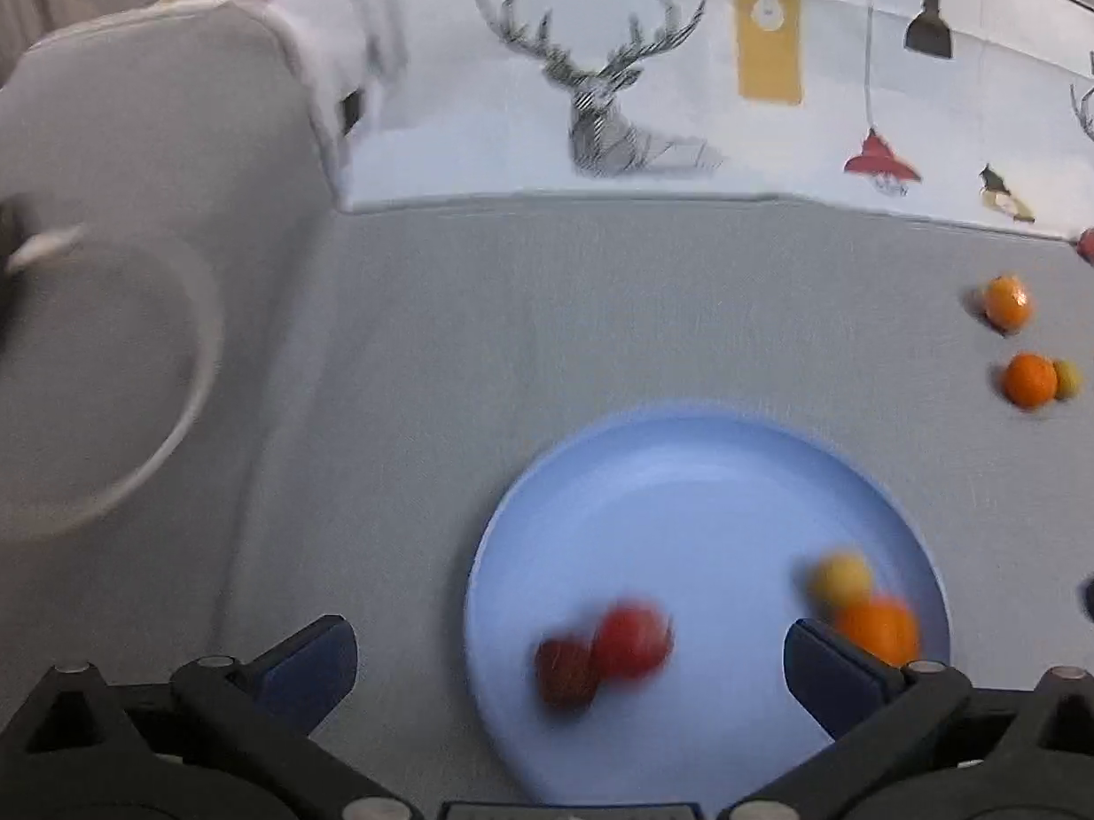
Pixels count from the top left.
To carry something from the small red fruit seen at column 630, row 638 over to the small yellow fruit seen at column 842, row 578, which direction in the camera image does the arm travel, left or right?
right
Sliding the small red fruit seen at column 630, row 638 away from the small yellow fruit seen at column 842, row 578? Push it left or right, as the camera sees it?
left
